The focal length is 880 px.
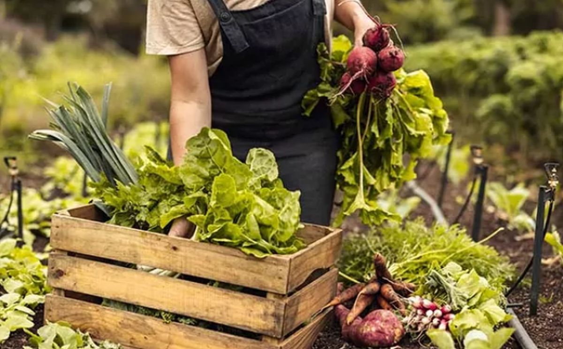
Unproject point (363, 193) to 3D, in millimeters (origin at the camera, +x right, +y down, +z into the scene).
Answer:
(361, 85, 3846)

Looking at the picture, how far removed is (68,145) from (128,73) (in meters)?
8.25

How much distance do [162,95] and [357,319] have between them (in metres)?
8.48

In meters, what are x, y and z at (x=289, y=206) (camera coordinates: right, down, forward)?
(0.03, 0.11, 3.05)

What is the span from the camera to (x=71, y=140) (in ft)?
11.3

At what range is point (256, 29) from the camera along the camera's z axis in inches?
143

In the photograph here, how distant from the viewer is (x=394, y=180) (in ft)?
13.2

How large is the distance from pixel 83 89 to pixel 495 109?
5.08 meters

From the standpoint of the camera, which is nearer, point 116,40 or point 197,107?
point 197,107

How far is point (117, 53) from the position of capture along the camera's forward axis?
16.8 m

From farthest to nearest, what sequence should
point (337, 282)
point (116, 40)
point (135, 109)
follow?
1. point (116, 40)
2. point (135, 109)
3. point (337, 282)

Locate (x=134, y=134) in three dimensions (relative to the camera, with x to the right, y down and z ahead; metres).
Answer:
(-1.37, -0.37, 8.20)

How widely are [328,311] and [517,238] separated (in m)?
2.12

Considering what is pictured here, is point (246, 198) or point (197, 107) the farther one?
point (197, 107)

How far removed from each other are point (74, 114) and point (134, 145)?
13.6ft

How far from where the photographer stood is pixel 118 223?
3.33m

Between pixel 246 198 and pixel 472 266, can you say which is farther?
pixel 472 266

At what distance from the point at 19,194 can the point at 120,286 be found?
4.66 ft

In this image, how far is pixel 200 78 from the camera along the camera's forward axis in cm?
354

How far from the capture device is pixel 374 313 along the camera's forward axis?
3301 mm

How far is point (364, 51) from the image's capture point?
335 centimetres

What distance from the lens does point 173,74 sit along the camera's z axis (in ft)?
11.6

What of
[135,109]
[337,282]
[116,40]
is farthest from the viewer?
[116,40]
